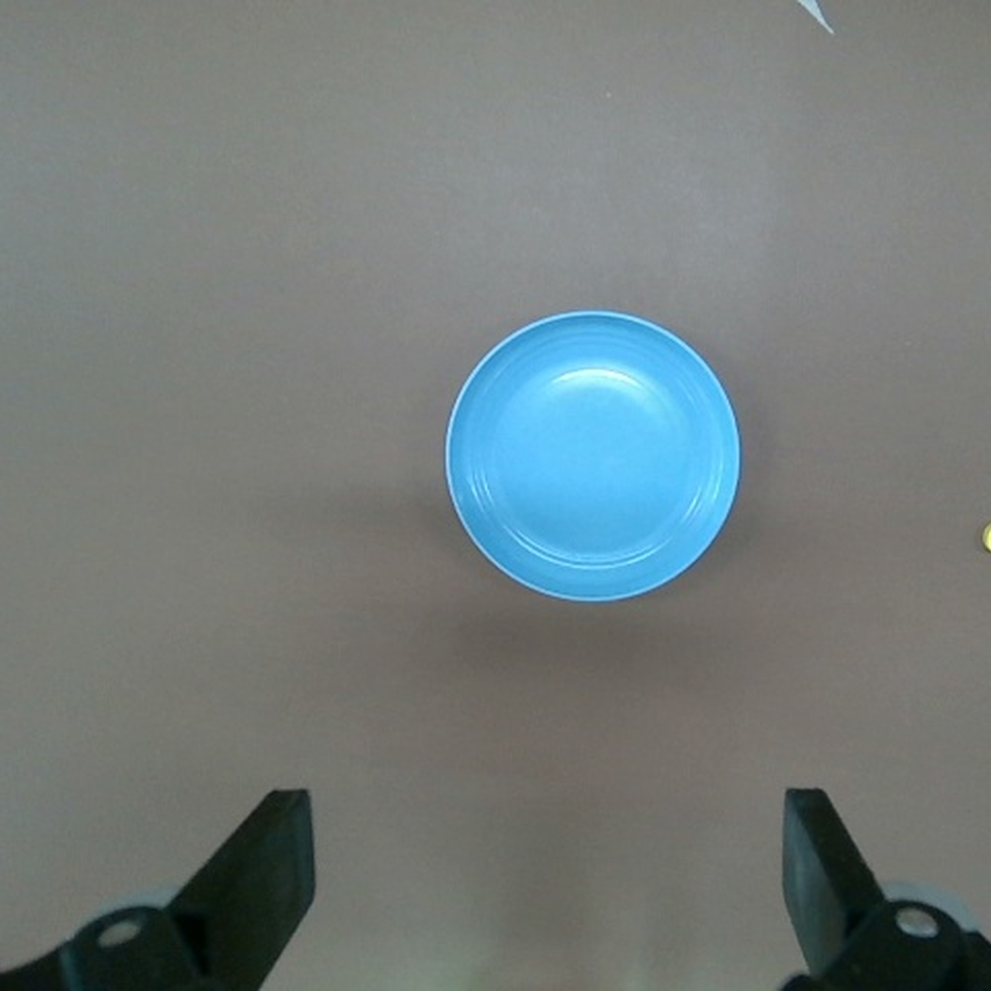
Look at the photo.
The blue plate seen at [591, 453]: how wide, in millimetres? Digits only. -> 198
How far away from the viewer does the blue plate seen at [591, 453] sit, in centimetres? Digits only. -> 55.2
